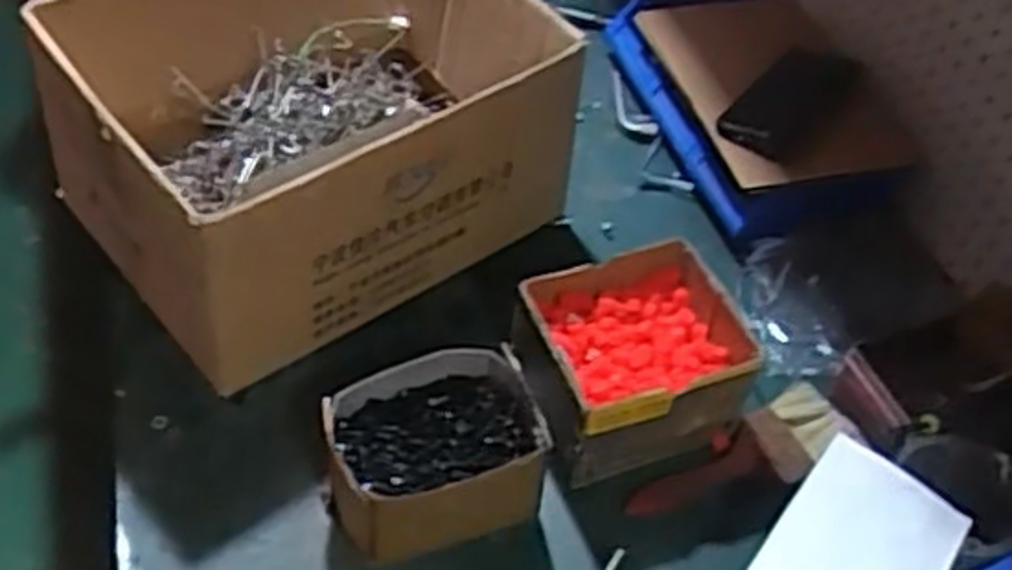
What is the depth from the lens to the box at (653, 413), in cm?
84.5
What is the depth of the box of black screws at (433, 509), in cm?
78.7
